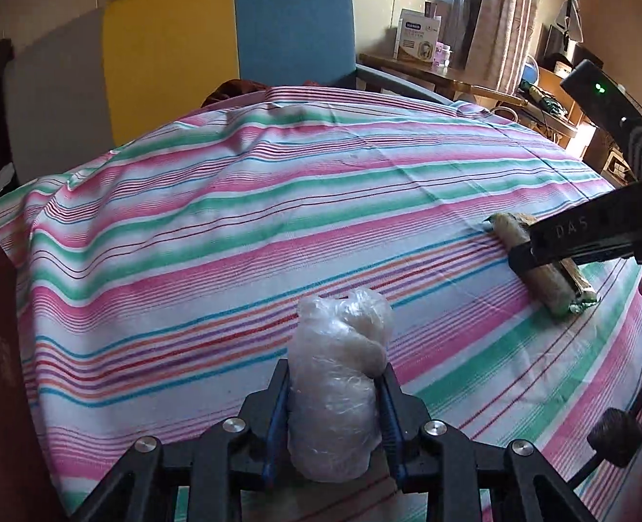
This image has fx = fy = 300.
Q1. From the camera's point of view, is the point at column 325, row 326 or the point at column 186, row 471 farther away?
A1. The point at column 325, row 326.

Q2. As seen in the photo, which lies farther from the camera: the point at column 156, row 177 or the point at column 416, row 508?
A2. The point at column 156, row 177.

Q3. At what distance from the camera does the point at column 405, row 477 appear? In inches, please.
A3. Roughly 2.2 in.

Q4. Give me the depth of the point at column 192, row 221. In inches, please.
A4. Roughly 7.7 in.

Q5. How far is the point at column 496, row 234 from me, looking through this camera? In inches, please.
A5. Roughly 8.4 in.

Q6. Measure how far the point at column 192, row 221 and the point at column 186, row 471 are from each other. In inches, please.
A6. Roughly 6.7 in.

